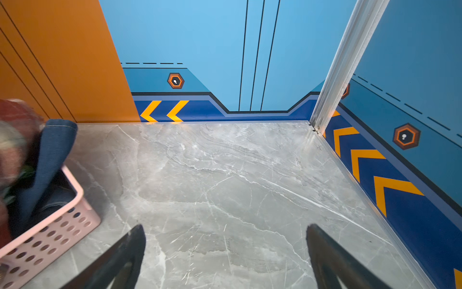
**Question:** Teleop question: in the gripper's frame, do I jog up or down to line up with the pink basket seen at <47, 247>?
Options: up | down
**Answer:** down

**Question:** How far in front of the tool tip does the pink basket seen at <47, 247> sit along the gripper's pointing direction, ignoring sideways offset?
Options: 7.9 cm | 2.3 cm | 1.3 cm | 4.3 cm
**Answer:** 7.9 cm

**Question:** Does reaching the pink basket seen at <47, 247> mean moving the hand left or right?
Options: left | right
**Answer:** left

